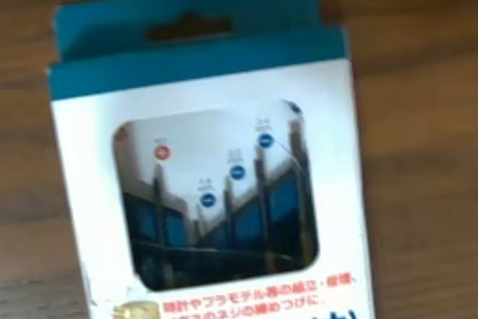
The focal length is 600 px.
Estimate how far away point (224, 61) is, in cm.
14.7
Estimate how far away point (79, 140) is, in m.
0.149
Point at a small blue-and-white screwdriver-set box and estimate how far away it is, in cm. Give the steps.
Pixel: (202, 85)
Edges: (83, 268), (364, 231)
Size in the image = √((364 - 83)² + (268 - 231)²) = 283 px
Actual size ≈ 7.4 cm
Depth = focal length · actual size / size in the image = 600 · 7.4 / 283 = 15.7 cm
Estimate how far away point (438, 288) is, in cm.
18.3
